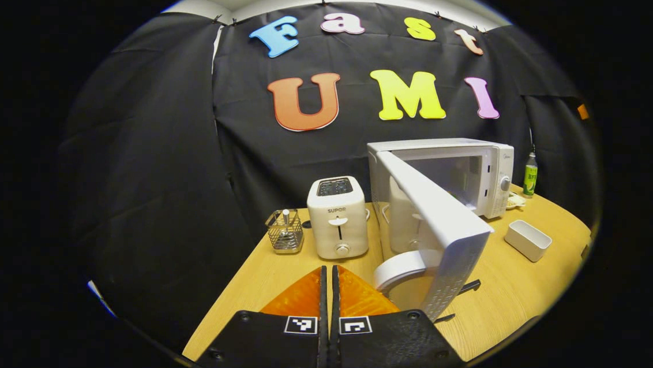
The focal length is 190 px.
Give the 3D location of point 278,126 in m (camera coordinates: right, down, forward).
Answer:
(-0.194, -0.263, 0.691)

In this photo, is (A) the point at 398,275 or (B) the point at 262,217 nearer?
(A) the point at 398,275

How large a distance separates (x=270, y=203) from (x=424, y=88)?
921mm

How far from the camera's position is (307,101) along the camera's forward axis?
68.0cm

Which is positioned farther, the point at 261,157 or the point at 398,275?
the point at 261,157

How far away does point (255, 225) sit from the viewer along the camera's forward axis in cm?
77.5

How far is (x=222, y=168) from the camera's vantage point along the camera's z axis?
67.5 centimetres

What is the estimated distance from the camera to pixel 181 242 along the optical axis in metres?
0.47

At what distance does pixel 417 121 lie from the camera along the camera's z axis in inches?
27.61

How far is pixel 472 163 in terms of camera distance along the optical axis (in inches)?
15.19

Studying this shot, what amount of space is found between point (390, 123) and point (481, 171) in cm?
45.3

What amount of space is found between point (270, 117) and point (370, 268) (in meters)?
0.69

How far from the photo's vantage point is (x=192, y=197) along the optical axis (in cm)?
54.6

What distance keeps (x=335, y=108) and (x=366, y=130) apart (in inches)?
6.47

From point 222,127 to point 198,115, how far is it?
5.38 inches

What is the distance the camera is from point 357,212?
1.125 feet

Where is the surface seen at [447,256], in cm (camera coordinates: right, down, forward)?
(6.6, 4.4, 7.7)

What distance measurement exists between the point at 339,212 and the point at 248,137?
22.26 inches

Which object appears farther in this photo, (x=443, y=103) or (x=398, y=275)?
(x=443, y=103)

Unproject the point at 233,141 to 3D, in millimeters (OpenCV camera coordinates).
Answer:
(-395, -207, 693)

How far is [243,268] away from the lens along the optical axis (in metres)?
0.34
